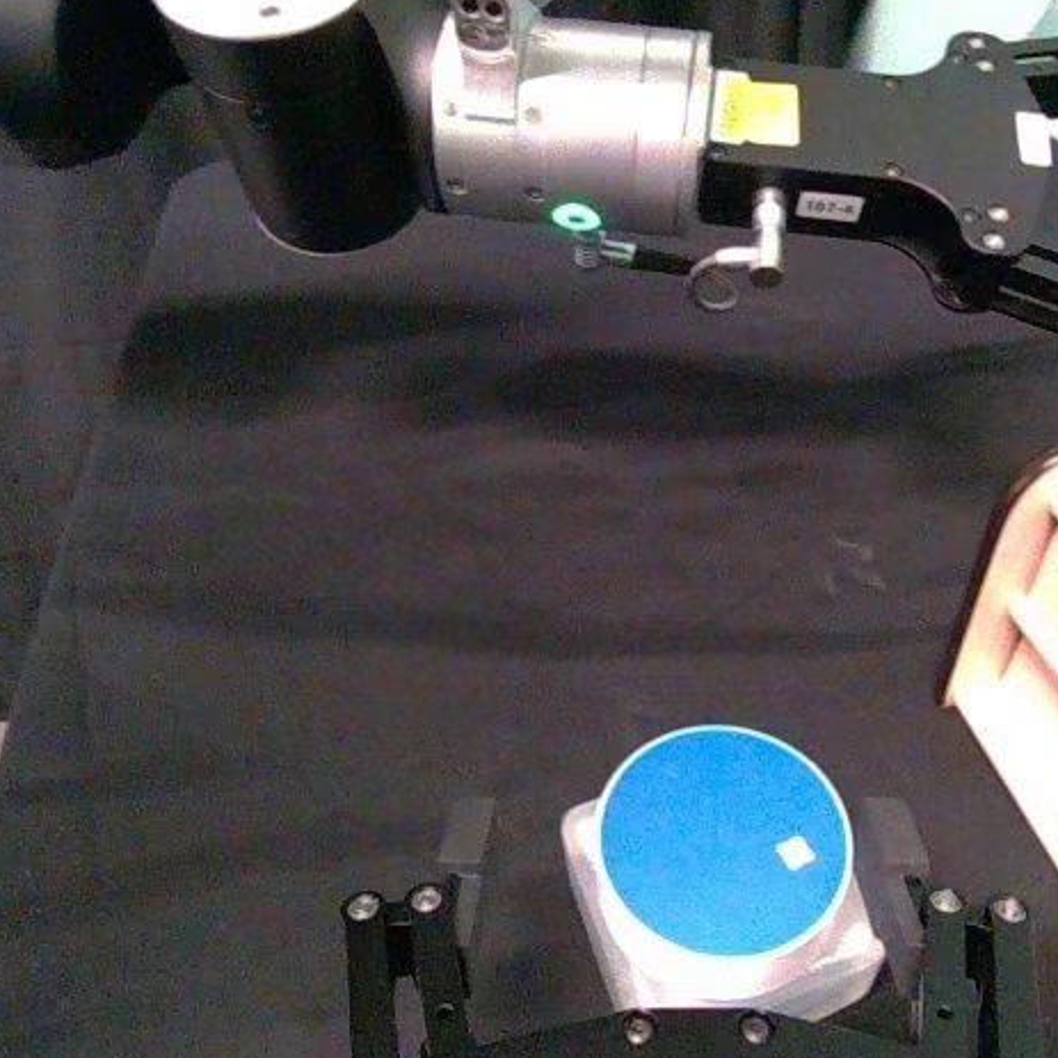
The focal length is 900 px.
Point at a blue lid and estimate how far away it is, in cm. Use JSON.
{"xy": [725, 832], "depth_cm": 18.8}
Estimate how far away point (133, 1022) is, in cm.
21.4
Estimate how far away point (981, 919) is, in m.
0.14
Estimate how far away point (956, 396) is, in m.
0.40
